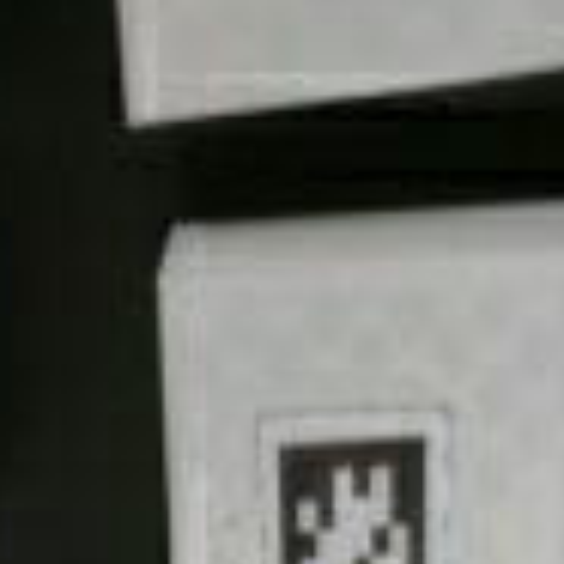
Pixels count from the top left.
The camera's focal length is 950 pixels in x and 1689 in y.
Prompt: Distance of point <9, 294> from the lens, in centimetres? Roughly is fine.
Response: It's roughly 14 centimetres from the lens.

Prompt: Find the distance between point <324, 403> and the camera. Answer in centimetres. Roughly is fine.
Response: The depth is 13 centimetres.

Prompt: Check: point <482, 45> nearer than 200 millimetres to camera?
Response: Yes.

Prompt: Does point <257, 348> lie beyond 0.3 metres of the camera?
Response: No.

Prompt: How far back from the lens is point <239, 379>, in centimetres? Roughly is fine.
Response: Roughly 13 centimetres.

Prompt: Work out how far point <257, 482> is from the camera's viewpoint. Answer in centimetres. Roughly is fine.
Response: It's 13 centimetres away.

